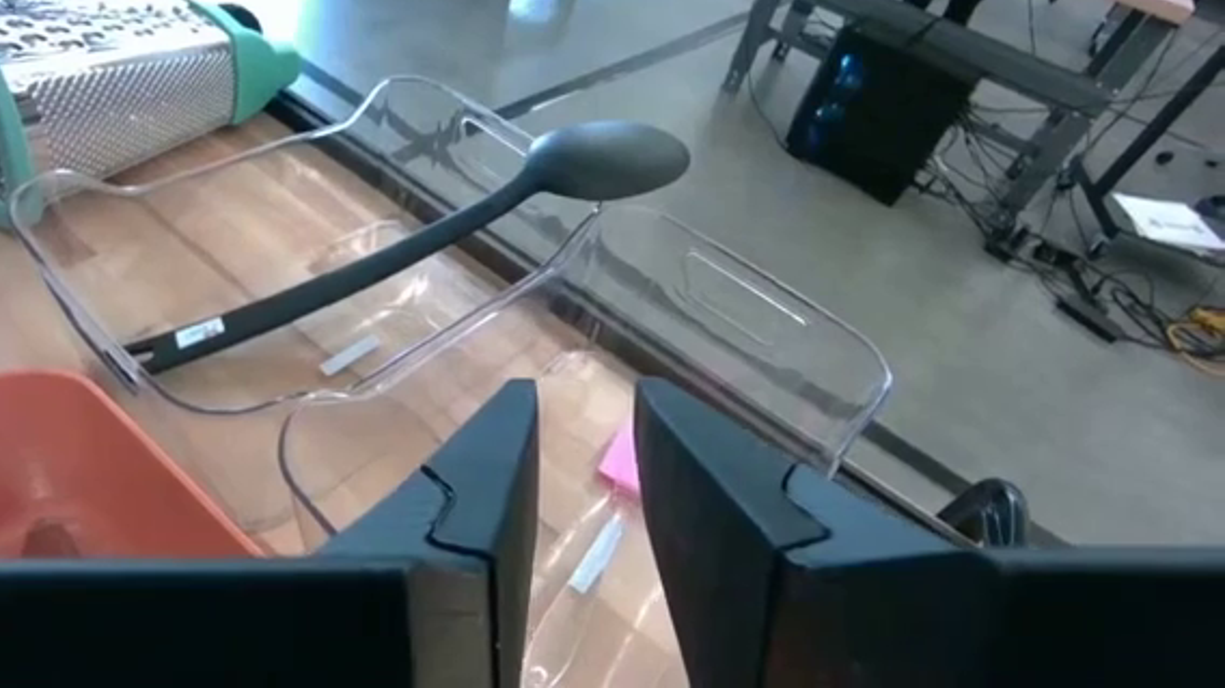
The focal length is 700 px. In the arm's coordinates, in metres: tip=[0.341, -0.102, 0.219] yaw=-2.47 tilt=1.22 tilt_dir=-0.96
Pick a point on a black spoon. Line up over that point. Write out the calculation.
Black spoon: at (490, 203)
Where the gripper would land: below the picture
Offset right in the picture ≈ -0.012 m
Offset up in the picture ≈ 0.264 m
Picture right, in the arm's axes = (cos(yaw), sin(yaw)) = (cos(-2.47), sin(-2.47)) = (-0.783, -0.622)
Picture up, in the arm's axes = (-sin(yaw), cos(yaw)) = (0.622, -0.783)
Move = offset right · picture right + offset up · picture up = -0.012 · (-0.783, -0.622) + 0.264 · (0.622, -0.783) = (0.174, -0.199) m
New position = tip + move = (0.341, -0.102) + (0.174, -0.199) = (0.515, -0.301) m
Distance to move = √(0.174² + (-0.199)²) = 0.264 m
Lined up already (within 0.02 m)? 0.264 ≥ 0.02, so no
